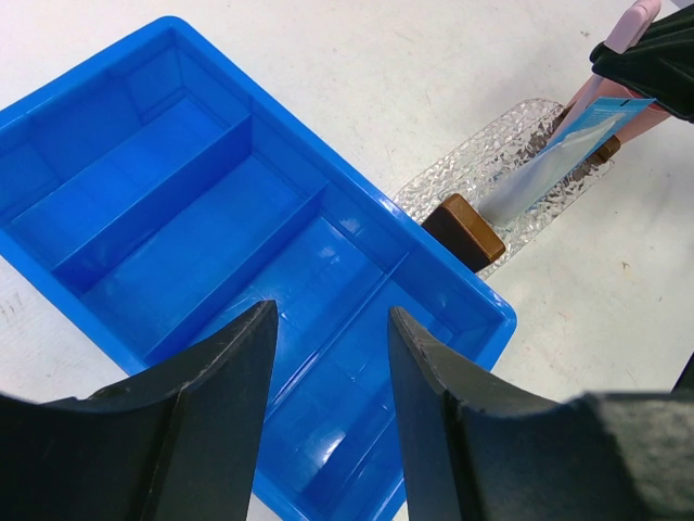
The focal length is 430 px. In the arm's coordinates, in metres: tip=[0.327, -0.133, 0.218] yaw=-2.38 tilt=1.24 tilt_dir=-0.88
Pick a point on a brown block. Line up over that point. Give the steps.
Brown block: at (464, 230)
Spot straight below the gripper: (287, 372)
Error right in the image ≈ 0.122 m
Error up in the image ≈ 0.101 m
Image right, in the arm's axes = (cos(yaw), sin(yaw)) = (cos(-2.38), sin(-2.38)) = (-0.724, -0.690)
Image up, in the arm's axes = (-sin(yaw), cos(yaw)) = (0.690, -0.724)
Move = error right × image right + error up × image up = 0.122 × (-0.724, -0.690) + 0.101 × (0.690, -0.724) = (-0.019, -0.157) m
New position = tip + move = (0.327, -0.133) + (-0.019, -0.157) = (0.308, -0.290) m
Distance to move = √((-0.019)² + (-0.157)²) = 0.158 m
Lined up already (within 0.02 m)? 0.158 ≥ 0.02, so no
